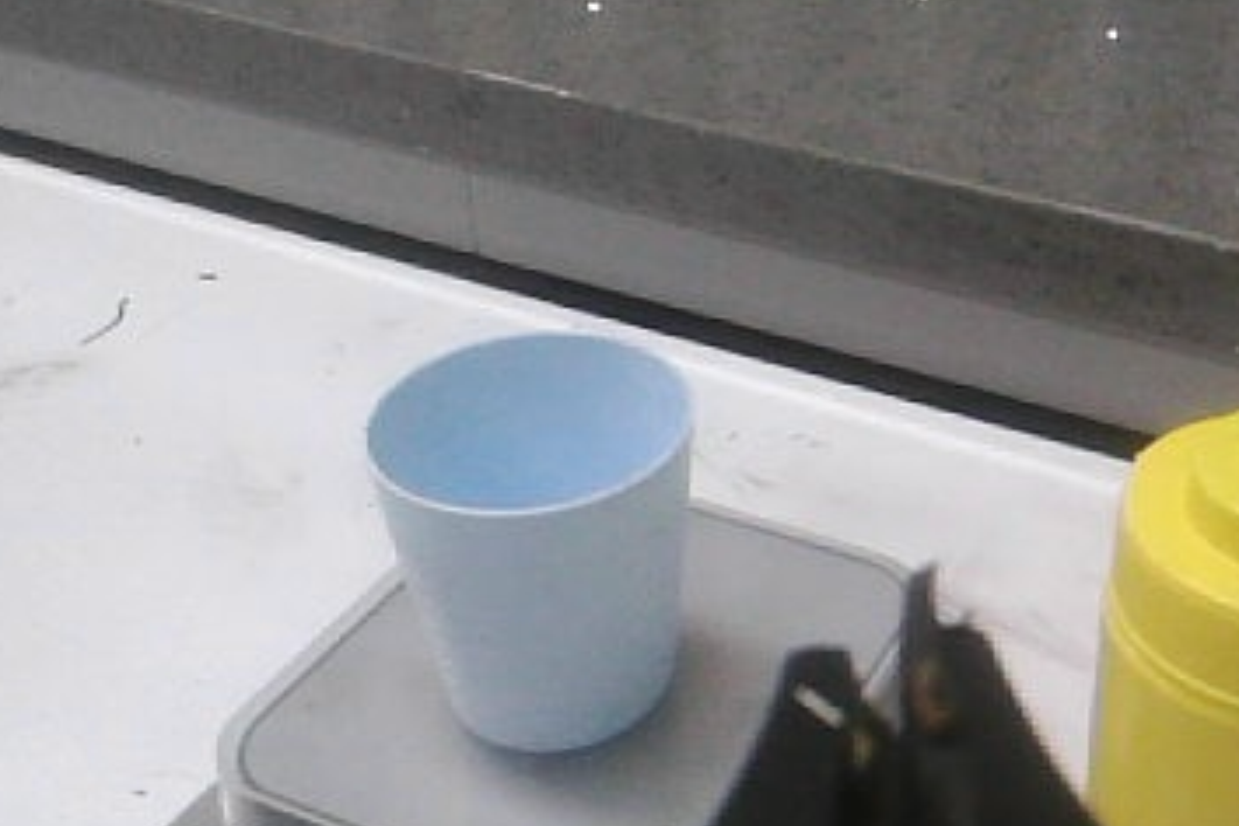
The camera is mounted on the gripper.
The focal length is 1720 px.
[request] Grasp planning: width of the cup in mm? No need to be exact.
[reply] 65 millimetres
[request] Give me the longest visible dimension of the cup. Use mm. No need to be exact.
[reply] 102 millimetres
